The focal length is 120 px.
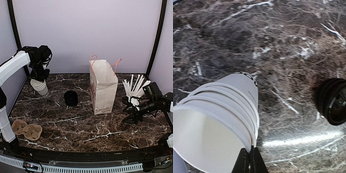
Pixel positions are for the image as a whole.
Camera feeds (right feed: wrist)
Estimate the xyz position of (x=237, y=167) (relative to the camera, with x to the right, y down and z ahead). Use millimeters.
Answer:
(-12, 49, 63)

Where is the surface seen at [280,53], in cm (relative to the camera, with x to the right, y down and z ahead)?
(4.9, -7.6, 27.4)

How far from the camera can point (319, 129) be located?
10.95 inches

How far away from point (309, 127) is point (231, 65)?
243 mm

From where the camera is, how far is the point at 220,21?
27.9cm

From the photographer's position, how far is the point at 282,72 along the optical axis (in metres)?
0.277

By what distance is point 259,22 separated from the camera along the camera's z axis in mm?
272

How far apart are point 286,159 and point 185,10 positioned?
1.735ft

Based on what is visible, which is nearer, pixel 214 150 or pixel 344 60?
pixel 214 150

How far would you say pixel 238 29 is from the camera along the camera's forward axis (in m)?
0.277

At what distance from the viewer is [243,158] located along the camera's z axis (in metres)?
0.073

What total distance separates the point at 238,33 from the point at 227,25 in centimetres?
3.9

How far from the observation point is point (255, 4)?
268 mm

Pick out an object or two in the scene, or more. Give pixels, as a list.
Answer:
- nested cups (217, 119)

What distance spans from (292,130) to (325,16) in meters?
0.302

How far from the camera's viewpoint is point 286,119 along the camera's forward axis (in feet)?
0.930

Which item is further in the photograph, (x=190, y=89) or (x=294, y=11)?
(x=190, y=89)
